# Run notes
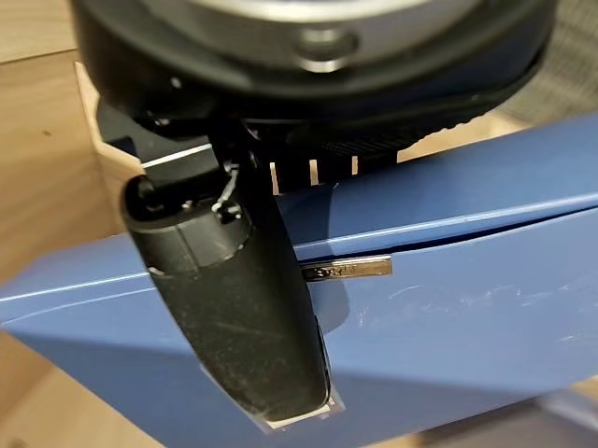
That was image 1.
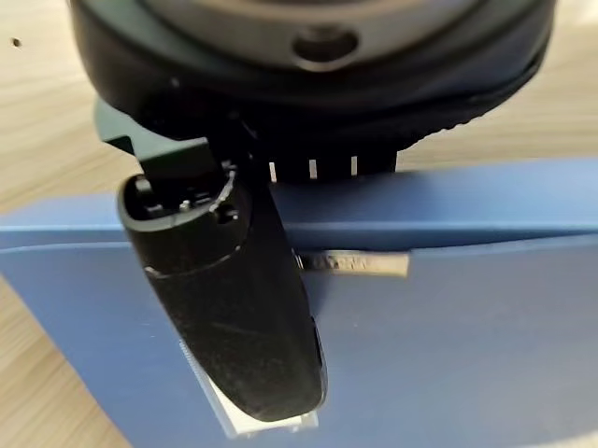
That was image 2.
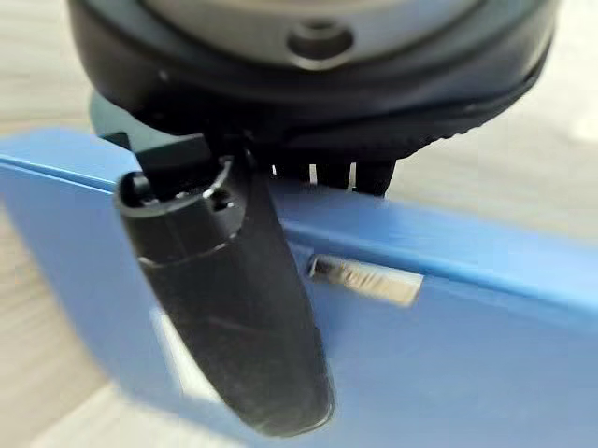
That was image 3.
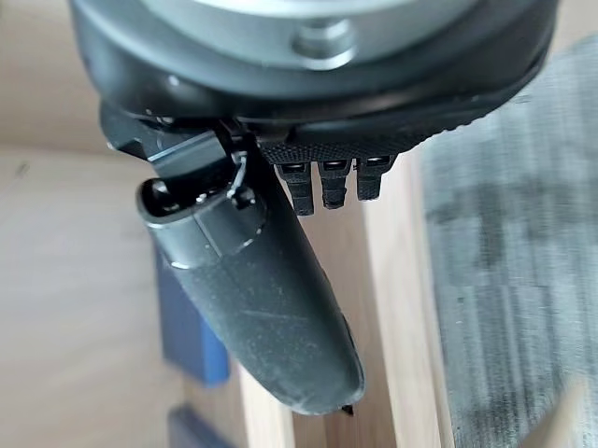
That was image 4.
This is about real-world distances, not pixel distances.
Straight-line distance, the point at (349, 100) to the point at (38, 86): 36 centimeters.
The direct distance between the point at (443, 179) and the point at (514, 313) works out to 30 centimeters.
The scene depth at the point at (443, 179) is 62 centimeters.
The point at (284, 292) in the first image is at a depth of 7 centimeters.
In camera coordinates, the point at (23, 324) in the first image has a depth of 11 centimeters.
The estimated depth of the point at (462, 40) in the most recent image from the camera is 5 centimeters.
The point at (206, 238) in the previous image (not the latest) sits 6 centimeters from the camera.
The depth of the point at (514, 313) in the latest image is 55 centimeters.
